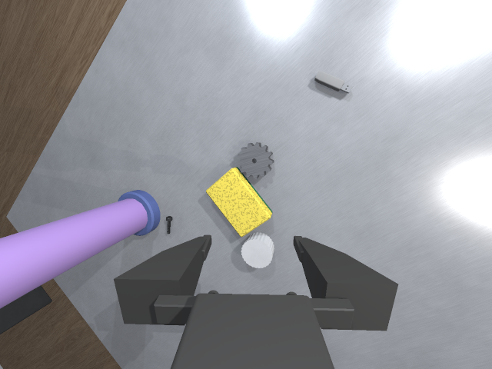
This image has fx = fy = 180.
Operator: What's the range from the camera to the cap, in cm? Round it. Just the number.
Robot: 29
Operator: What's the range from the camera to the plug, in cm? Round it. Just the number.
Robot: 23
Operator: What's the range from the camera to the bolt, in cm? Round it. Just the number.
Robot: 34
